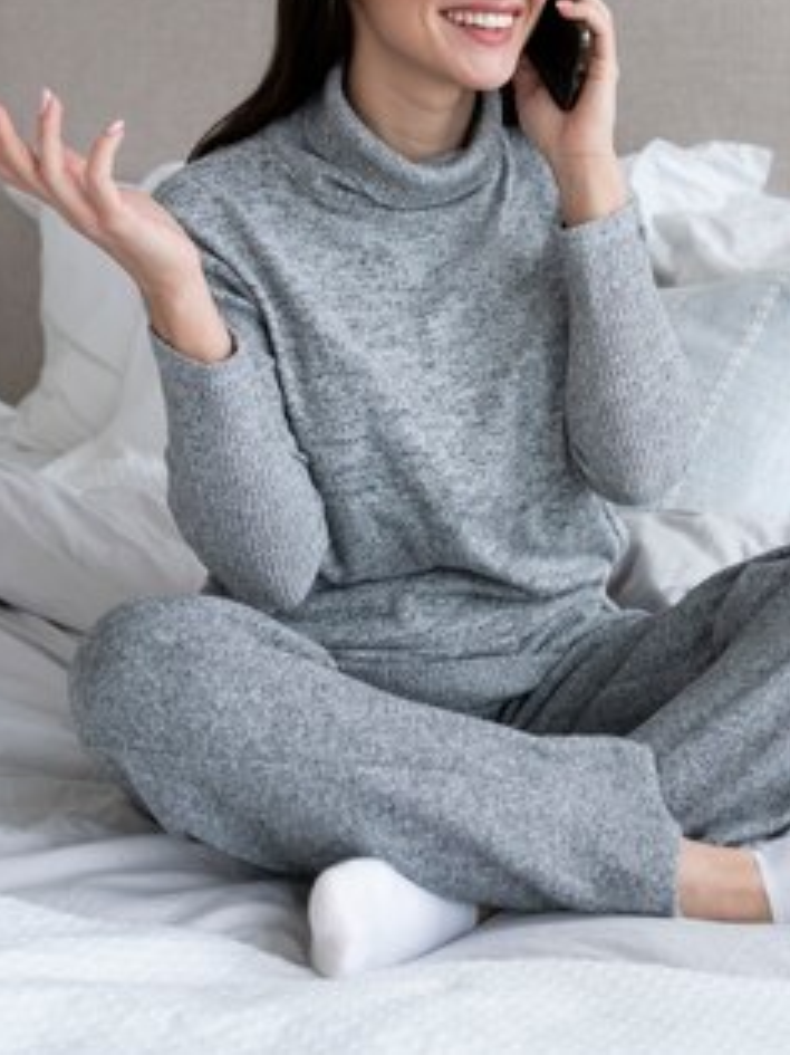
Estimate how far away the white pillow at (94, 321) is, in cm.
258.0
